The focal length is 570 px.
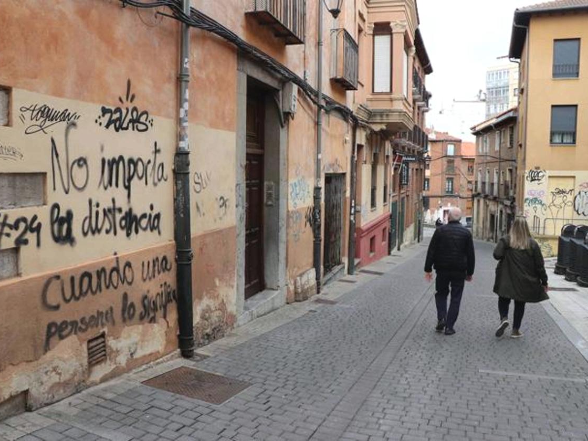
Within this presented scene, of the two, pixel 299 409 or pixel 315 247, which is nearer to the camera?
pixel 299 409

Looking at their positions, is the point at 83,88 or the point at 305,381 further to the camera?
the point at 305,381

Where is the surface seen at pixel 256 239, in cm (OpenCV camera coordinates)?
(-59, 29, 904)

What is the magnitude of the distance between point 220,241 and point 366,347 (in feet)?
7.04

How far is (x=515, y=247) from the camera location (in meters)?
7.19

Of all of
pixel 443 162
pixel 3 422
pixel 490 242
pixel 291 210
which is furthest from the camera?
pixel 443 162

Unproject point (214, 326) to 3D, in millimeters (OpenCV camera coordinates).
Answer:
(-914, 1231, 6626)

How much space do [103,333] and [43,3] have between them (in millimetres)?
2543

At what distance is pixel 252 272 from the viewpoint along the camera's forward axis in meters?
8.91

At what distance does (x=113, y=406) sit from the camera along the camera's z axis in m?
4.34

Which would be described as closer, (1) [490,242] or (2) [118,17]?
(2) [118,17]

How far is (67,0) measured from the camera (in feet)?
13.8

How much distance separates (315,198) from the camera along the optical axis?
1110 cm

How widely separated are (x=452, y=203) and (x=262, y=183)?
6704cm

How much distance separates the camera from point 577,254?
44.9 feet

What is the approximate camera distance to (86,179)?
4.53 metres

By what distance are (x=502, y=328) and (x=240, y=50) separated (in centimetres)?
489

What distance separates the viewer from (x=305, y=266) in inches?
423

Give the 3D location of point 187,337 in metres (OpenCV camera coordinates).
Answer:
(-1.09, 1.19, 5.83)

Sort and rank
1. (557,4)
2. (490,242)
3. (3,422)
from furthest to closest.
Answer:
(490,242) → (557,4) → (3,422)

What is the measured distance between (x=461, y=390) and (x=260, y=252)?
4547 mm

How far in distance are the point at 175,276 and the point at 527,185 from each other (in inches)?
888

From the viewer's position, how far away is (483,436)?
168 inches
